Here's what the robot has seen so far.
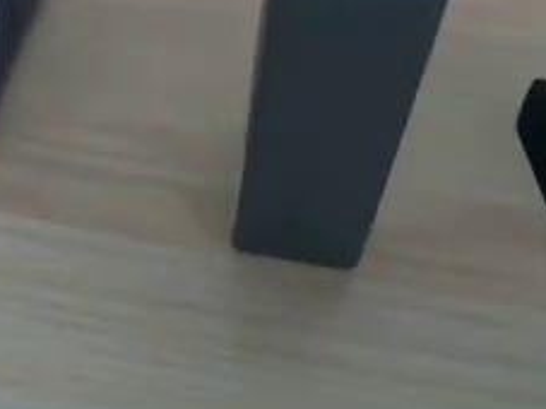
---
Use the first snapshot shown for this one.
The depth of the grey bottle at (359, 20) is 15.3 cm.
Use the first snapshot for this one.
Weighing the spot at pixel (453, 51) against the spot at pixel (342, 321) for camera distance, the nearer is the spot at pixel (342, 321).
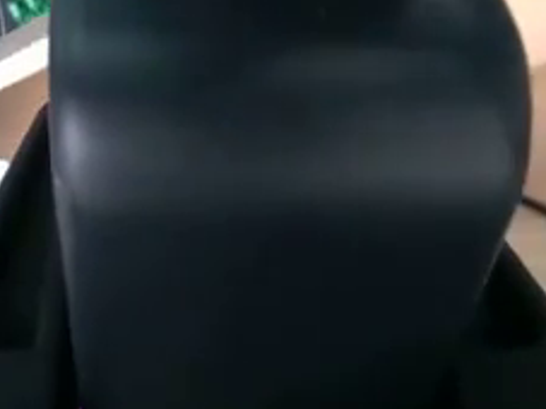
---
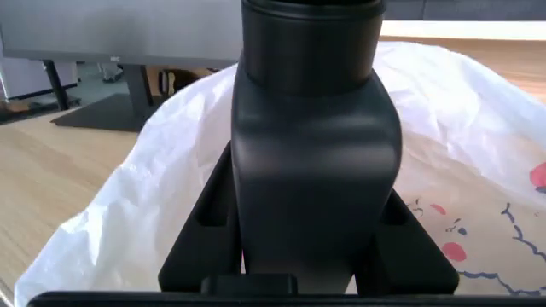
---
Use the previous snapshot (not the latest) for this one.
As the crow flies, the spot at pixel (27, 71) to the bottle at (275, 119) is 49.0 cm.
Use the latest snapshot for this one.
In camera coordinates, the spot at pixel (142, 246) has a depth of 10.7 cm.
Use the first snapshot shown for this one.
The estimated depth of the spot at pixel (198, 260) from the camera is 21.6 cm.
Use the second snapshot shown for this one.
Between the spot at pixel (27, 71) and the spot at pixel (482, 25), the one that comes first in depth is the spot at pixel (482, 25).
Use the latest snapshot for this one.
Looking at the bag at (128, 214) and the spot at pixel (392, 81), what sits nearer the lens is the bag at (128, 214).
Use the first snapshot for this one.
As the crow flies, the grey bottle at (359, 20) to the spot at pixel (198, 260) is 8.9 cm.
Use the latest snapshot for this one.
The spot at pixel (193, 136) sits 12.3 cm from the camera.
